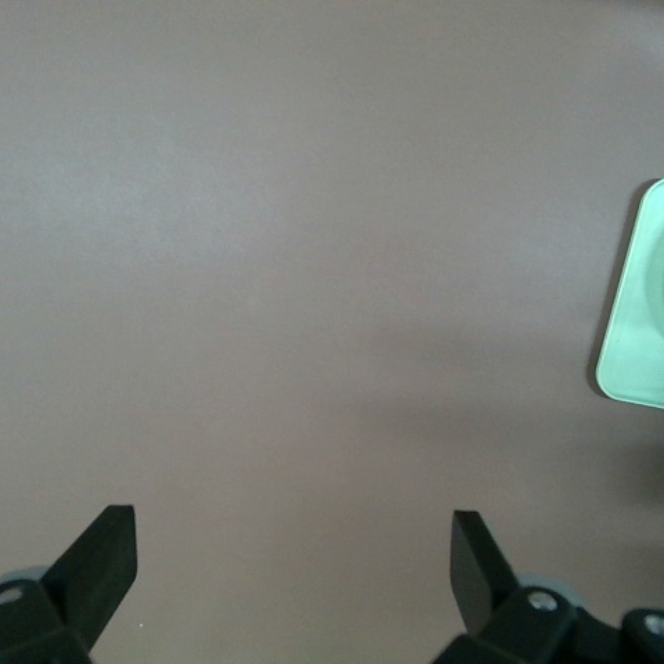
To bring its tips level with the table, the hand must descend four hundred sixty-eight millimetres.
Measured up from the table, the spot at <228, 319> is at zero millimetres.
